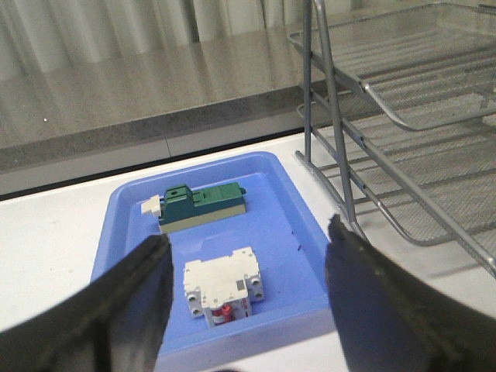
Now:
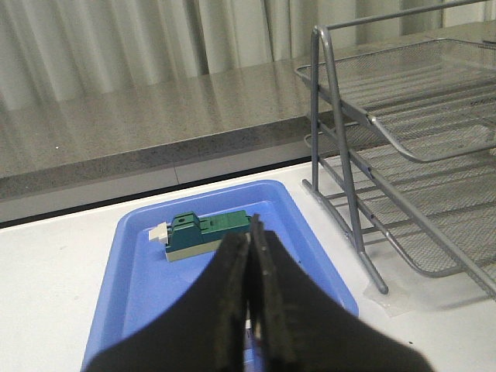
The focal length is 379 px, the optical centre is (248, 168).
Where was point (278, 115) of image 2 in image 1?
[271, 85]
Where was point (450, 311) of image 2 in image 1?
[439, 278]
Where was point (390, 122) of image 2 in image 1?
[384, 90]
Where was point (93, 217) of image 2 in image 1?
[85, 190]
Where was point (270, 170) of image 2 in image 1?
[263, 141]
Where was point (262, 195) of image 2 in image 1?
[255, 167]
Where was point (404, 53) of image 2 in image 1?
[400, 19]
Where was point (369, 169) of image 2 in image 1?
[361, 138]
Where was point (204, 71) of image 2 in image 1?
[194, 39]
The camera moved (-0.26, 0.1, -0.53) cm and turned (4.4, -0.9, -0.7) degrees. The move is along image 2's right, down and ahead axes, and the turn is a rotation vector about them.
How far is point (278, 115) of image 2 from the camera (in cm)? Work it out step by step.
Match in image 1: (271, 85)
Lens distortion: small
Corrected for the turn = (271, 85) rotated by (-4.4, 0.9, 0.7) degrees = (277, 115)
Disparity in x = 277 - 278 = -1 px, too small to triangulate
Depth ≈ 73.1 cm
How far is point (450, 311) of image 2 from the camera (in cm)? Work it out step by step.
Match in image 1: (439, 278)
Lens distortion: small
Corrected for the turn = (439, 278) rotated by (-4.4, 0.9, 0.7) degrees = (450, 314)
Disparity in y = 314 - 311 = 3 px, too small to triangulate
Depth ≈ 38.0 cm
